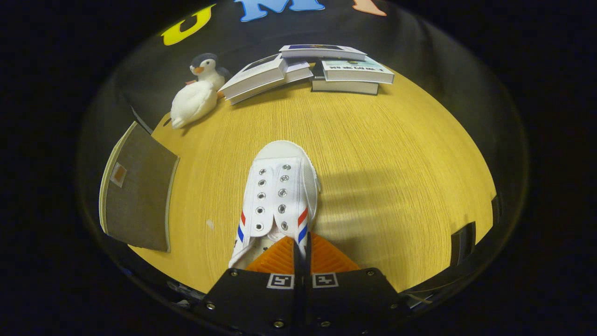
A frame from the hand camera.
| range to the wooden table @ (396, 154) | 203 mm |
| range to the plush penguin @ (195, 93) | 294 mm |
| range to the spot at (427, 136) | 204 mm |
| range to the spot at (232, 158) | 263 mm |
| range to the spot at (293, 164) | 160 mm |
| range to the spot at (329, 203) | 193 mm |
